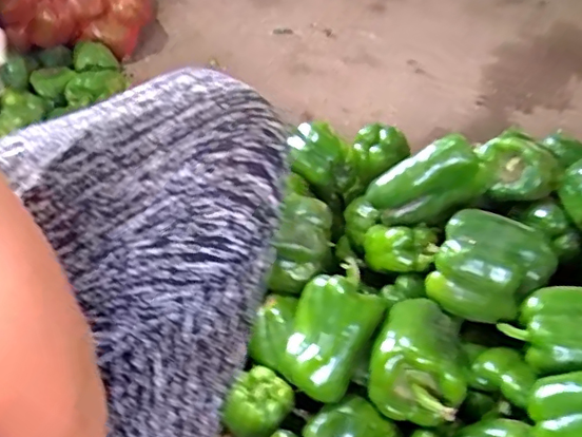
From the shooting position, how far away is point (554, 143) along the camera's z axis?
3.499ft

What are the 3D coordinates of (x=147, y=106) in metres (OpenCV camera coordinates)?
(-0.085, -0.066, 0.361)

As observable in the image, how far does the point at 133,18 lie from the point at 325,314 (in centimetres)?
89.0

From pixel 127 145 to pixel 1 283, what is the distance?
0.14 metres

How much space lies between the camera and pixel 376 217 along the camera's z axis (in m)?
0.76

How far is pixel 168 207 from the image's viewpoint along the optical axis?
35.0 cm

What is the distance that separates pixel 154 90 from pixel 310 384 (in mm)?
367

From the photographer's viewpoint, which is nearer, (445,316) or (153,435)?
(153,435)

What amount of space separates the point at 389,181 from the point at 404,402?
25.9 cm

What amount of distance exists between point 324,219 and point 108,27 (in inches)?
31.46

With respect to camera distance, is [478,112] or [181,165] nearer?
[181,165]

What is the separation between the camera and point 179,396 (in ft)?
1.51

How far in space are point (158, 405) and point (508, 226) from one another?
0.41 metres

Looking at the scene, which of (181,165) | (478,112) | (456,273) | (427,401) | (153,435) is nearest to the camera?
(181,165)

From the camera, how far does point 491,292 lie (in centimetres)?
63.9

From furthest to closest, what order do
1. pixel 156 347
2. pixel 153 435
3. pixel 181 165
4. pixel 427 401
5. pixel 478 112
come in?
pixel 478 112 → pixel 427 401 → pixel 153 435 → pixel 156 347 → pixel 181 165

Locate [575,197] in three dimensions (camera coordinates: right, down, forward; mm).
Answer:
(311, -23, 702)

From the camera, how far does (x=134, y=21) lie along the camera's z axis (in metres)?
1.26

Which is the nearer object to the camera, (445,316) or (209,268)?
(209,268)

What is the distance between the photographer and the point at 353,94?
127.5 cm

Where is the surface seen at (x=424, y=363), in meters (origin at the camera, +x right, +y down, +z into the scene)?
(0.121, 0.132, 0.572)

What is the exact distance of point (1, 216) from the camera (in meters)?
0.22

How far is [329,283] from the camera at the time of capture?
64.3 centimetres
